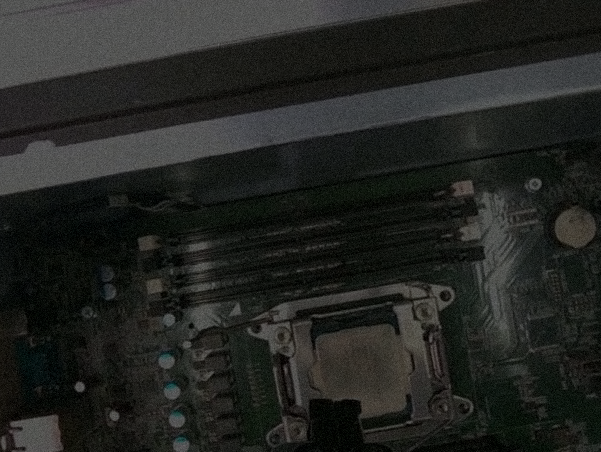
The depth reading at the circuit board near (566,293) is 0.23m.
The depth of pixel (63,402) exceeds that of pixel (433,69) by 0.13m.
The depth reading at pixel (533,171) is 0.23m.
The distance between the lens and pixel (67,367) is 0.23m.
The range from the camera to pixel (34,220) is 0.18m.
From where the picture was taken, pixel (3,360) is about 0.21m away.
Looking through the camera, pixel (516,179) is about 0.23m away.
